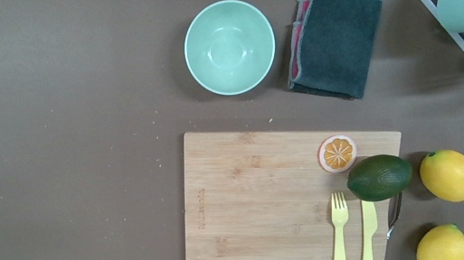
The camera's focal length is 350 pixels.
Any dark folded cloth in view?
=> Yep.
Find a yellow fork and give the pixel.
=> (340,249)
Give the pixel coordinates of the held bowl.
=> No held bowl in this image.
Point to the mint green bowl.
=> (230,48)
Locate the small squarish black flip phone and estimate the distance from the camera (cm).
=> Not in this picture.
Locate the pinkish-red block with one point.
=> Not visible.
